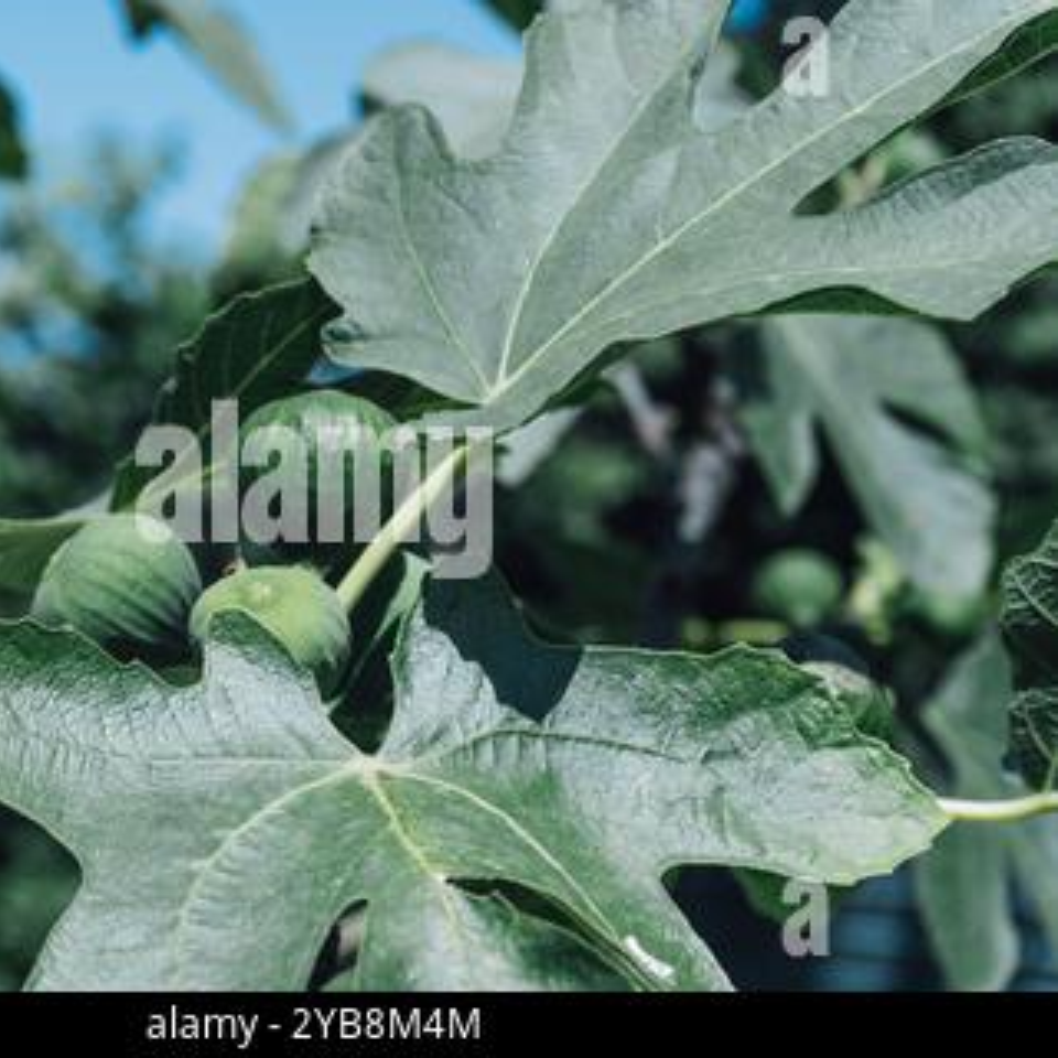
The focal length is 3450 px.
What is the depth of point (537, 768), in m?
0.703
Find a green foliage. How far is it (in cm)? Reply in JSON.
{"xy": [408, 805], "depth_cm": 69.2}
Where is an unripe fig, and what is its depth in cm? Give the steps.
Location: (120, 583)
Edges: (38, 590), (200, 576)
Size in pixels = sqrt((200 - 38)**2 + (590 - 576)**2) = 163 px
Actual size ~ 3.5 cm
Distance from the camera = focal length * actual size / size in pixels = 3450 * 3.5 / 163 = 74.1 cm
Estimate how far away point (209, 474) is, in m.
0.770
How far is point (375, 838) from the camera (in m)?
0.684
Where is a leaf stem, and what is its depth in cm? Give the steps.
Location: (398, 530)
Edges: (342, 603), (464, 447)
Size in pixels = sqrt((464 - 342)**2 + (603 - 447)**2) = 198 px
Actual size ~ 4.2 cm
Distance from the camera = focal length * actual size / size in pixels = 3450 * 4.2 / 198 = 73.2 cm
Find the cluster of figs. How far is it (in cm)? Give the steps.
Location: (173, 586)
Edges: (44, 623), (395, 424)
Size in pixels = sqrt((395 - 44)**2 + (623 - 424)**2) = 403 px
Actual size ~ 8.6 cm
Distance from the camera = focal length * actual size / size in pixels = 3450 * 8.6 / 403 = 73.6 cm
